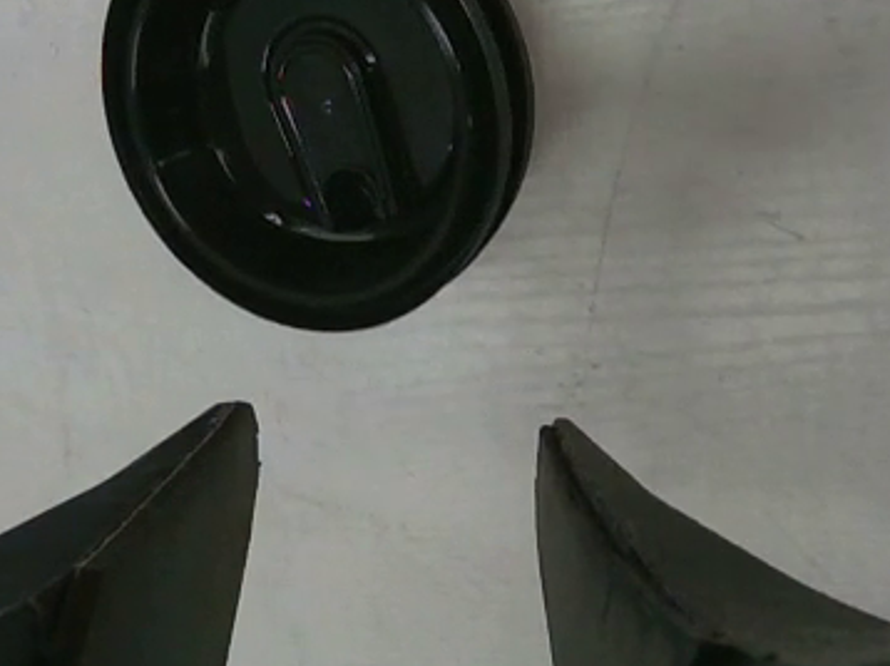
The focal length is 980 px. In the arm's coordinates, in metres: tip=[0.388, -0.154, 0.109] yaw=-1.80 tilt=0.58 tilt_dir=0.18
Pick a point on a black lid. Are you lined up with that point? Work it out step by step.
Black lid: at (316, 68)
Where the gripper would land: (507, 266)
Gap right in the image: about -0.040 m
Gap up in the image: about 0.046 m
Image right, in the arm's axes = (cos(yaw), sin(yaw)) = (cos(-1.80), sin(-1.80)) = (-0.227, -0.974)
Image up, in the arm's axes = (-sin(yaw), cos(yaw)) = (0.974, -0.227)
Move = gap right * image right + gap up * image up = -0.040 * (-0.227, -0.974) + 0.046 * (0.974, -0.227) = (0.054, 0.029) m
Target = tip + move = (0.388, -0.154) + (0.054, 0.029) = (0.442, -0.125) m
Length of the move = sqrt(0.054^2 + 0.029^2) = 0.061 m
Lined up (within 0.02 m)? 0.061 >= 0.02, so no
